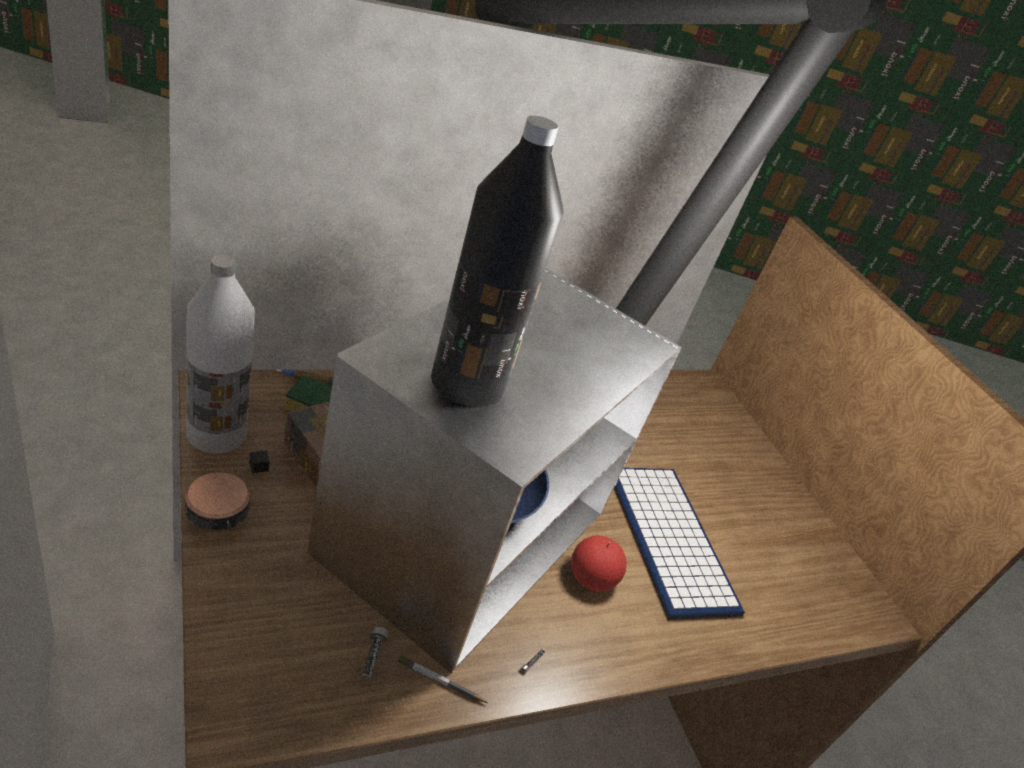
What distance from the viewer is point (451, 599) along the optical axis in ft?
3.080

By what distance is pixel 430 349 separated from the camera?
3.070ft

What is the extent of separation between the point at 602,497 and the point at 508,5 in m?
0.817

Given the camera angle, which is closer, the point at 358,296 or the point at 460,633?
the point at 460,633

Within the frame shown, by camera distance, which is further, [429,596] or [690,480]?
[690,480]

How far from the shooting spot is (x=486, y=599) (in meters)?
1.096

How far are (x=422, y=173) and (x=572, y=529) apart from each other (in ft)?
2.214

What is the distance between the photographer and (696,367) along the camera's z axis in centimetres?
312.2

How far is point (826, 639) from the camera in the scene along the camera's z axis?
1.209 m

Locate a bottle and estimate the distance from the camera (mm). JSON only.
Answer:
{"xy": [219, 360], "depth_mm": 1079}

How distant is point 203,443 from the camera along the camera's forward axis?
1.173 meters

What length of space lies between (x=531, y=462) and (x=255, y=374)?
697mm

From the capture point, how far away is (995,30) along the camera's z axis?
10.243 ft

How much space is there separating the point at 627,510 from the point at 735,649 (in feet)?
0.886

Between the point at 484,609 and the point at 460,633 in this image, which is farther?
the point at 484,609

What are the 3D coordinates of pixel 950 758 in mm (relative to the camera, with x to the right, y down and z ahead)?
(1109, 947, 1987)

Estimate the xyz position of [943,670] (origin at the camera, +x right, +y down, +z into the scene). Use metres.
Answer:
(1.214, 0.806, 2.211)

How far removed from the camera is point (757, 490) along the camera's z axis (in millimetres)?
1447
